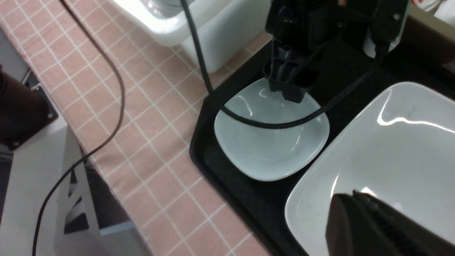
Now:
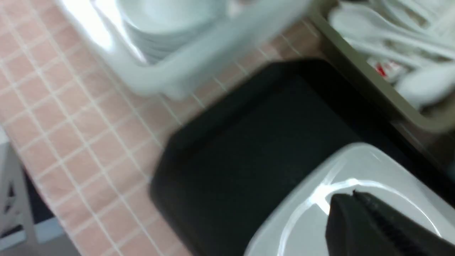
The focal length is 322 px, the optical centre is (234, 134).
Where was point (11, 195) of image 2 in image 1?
[73, 181]
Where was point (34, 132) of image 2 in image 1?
[88, 114]
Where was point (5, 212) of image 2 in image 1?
[66, 196]
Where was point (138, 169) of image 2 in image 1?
[179, 136]
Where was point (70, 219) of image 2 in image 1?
[121, 186]
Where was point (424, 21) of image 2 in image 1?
out of view
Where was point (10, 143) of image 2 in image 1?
[68, 126]
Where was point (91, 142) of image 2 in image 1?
[136, 118]
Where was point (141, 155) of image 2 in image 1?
[181, 124]
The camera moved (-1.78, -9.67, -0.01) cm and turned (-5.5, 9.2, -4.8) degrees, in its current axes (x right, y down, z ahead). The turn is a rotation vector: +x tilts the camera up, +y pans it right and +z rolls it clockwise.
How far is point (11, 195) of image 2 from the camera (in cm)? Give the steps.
Match in image 1: (73, 181)
Lens distortion: small
Without the rotation = (73, 181) rotated by (5.5, -9.2, 4.8) degrees = (1, 136)
Shift in y = 136 − 195 = -59 px
Pixels from centre = 136 − 134 = 2 px
Depth = (focal length × move down − pixels from centre × move ahead) ÷ shift = (322 × (-9.67) − 2 × (-0.01)) ÷ (-59) = (-3113.74 − (-0.02)) ÷ (-59) = -3113.72 ÷ (-59) = 52.8 cm
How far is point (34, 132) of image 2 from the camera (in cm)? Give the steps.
Match in image 1: (88, 114)
Lens distortion: small
Without the rotation = (88, 114) rotated by (5.5, -9.2, 4.8) degrees = (22, 63)
Shift in y = 63 − 132 = -69 px
Pixels from centre = 63 − 134 = -71 px
Depth = (focal length × move down − pixels from centre × move ahead) ÷ shift = (322 × (-9.67) − (-71) × (-0.01)) ÷ (-69) = (-3113.74 − 0.71) ÷ (-69) = -3114.45 ÷ (-69) = 45.1 cm
